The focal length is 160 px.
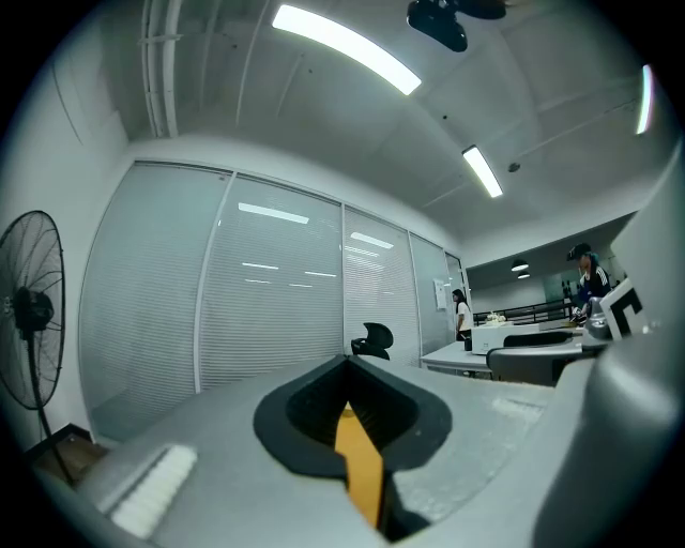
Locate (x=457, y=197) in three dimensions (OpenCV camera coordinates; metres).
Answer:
(2.280, -1.586, 2.671)

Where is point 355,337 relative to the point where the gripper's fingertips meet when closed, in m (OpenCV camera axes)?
(0.092, 0.480, 1.227)

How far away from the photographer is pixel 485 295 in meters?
3.125

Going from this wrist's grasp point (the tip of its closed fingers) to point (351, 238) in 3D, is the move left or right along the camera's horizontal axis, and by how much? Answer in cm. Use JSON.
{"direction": "right", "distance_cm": 6.3}

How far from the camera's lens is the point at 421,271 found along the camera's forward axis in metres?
2.093

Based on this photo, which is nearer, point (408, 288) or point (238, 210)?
point (238, 210)

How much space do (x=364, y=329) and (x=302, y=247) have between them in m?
0.887

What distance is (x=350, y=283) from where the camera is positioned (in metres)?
1.430

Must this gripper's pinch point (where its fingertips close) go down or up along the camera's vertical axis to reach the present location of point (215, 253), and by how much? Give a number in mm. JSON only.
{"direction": "up", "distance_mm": 208}

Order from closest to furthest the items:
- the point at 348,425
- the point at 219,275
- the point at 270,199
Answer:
the point at 348,425, the point at 219,275, the point at 270,199

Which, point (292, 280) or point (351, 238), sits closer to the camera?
point (292, 280)

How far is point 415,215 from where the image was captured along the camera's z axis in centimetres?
235.8

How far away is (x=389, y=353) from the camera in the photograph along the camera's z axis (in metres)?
1.495

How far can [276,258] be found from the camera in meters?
1.135

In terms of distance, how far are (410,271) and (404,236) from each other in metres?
0.489

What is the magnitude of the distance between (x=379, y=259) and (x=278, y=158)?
4.749ft

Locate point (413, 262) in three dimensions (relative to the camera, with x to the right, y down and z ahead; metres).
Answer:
(0.918, -0.175, 2.033)

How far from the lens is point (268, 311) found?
1029mm

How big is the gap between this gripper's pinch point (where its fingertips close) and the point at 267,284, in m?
1.099

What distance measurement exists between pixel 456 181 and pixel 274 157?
2.917 m

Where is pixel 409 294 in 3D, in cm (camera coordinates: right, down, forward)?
(78.0, 22.7, 184.8)

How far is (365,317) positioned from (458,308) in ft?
6.994

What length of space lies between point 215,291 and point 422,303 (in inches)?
84.66

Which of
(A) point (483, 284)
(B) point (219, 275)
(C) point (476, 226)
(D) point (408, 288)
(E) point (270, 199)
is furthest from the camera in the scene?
(A) point (483, 284)

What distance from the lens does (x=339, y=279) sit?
1.381 m

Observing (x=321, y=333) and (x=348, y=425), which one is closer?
(x=348, y=425)

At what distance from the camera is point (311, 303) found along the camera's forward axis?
1.209 metres
